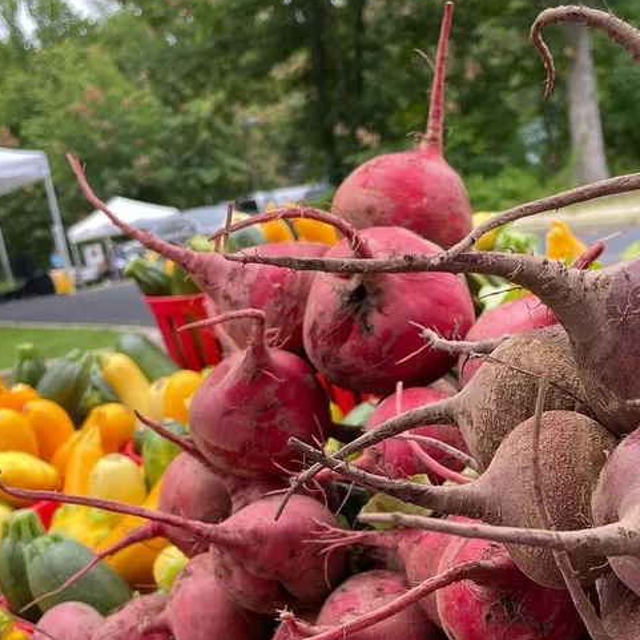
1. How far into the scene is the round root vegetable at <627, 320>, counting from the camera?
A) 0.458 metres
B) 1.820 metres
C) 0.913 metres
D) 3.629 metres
A
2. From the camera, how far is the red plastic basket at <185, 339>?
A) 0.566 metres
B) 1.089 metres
B
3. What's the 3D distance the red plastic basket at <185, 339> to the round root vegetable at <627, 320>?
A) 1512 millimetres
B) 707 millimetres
B
